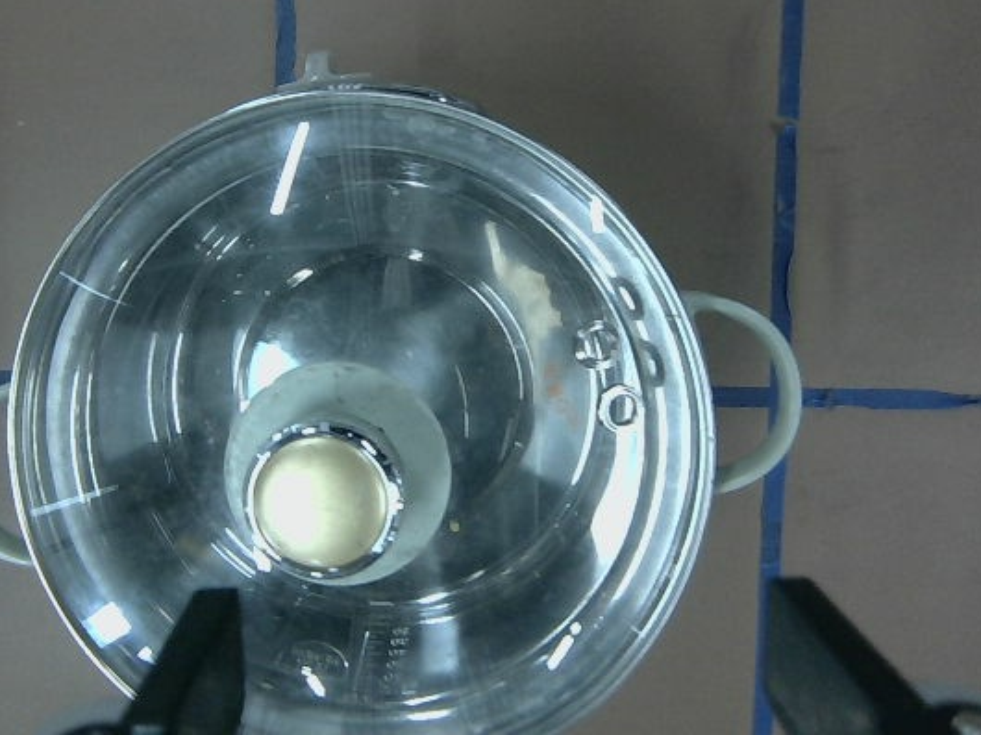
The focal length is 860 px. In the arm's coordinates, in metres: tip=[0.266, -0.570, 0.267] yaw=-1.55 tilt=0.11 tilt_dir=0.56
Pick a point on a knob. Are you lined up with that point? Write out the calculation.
Knob: at (321, 497)
Spot straight below the gripper: (492, 414)
Error right in the picture ≈ -0.047 m
Error up in the picture ≈ 0.001 m
Picture right, in the arm's axes = (cos(yaw), sin(yaw)) = (cos(-1.55), sin(-1.55)) = (0.021, -1.000)
Picture up, in the arm's axes = (-sin(yaw), cos(yaw)) = (1.000, 0.021)
Move = error right × picture right + error up × picture up = -0.047 × (0.021, -1.000) + 0.001 × (1.000, 0.021) = (0.000, 0.047) m
New position = tip + move = (0.266, -0.570) + (0.000, 0.047) = (0.266, -0.523) m
Distance to move = √(0.000² + 0.047²) = 0.047 m
Lined up (within 0.02 m)? 0.047 ≥ 0.02, so no
